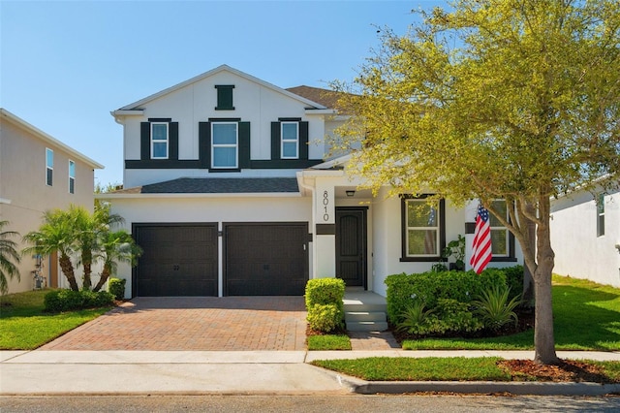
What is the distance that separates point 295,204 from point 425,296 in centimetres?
625

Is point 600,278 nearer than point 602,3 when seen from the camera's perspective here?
No

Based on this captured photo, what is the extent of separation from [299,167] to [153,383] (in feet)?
38.3

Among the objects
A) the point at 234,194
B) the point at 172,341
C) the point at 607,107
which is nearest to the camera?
the point at 607,107

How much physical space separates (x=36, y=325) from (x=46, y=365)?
3508 mm

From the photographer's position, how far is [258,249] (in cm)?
1684

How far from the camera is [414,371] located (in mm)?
8305

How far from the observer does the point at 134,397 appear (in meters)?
7.53

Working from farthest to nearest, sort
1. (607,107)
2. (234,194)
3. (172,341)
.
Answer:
(234,194)
(172,341)
(607,107)

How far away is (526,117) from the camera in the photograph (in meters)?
7.93

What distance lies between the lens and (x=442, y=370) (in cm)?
834

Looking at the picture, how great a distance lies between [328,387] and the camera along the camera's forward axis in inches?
312

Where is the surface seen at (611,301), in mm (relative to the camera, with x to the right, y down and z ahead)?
(8072, 2527, 14773)

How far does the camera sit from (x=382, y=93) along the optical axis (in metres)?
8.66

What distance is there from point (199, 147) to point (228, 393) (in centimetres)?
1229

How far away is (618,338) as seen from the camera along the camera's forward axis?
10.6 m

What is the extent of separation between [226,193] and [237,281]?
2696mm

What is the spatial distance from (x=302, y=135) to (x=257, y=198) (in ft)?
11.5

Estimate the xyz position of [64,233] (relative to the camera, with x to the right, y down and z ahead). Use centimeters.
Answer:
(-661, 72, 1487)

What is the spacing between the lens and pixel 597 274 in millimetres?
18922

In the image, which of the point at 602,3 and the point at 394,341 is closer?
the point at 602,3

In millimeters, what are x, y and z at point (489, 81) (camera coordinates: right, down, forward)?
(2465, -1707, 7574)

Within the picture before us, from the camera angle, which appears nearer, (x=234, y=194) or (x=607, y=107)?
(x=607, y=107)
